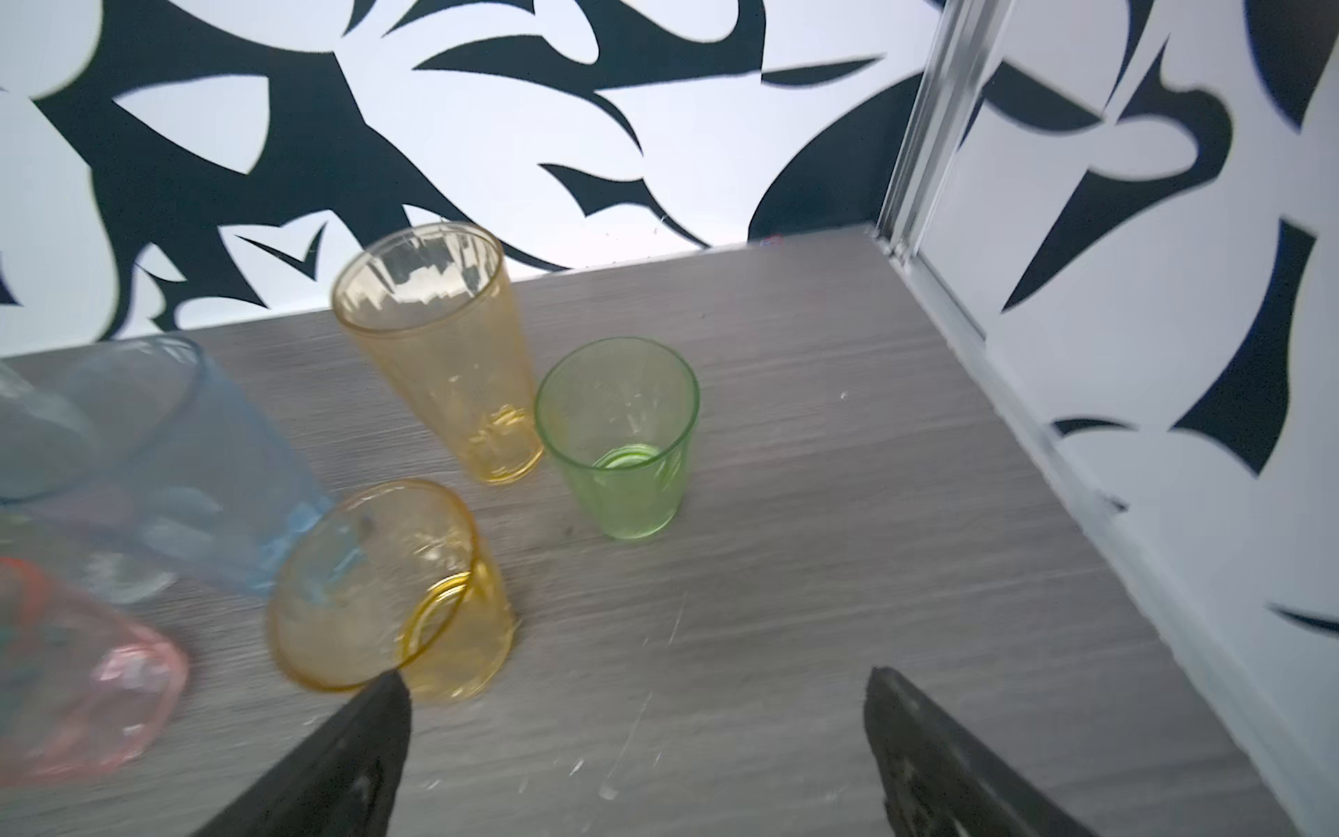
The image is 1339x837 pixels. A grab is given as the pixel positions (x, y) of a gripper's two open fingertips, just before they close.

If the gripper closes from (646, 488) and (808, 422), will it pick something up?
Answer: No

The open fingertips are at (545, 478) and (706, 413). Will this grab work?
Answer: Yes

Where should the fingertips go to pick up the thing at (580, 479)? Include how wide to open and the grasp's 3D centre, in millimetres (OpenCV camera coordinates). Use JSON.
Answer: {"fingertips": [[540, 448], [705, 412]], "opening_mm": 90, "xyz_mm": [-11, 5, 250]}

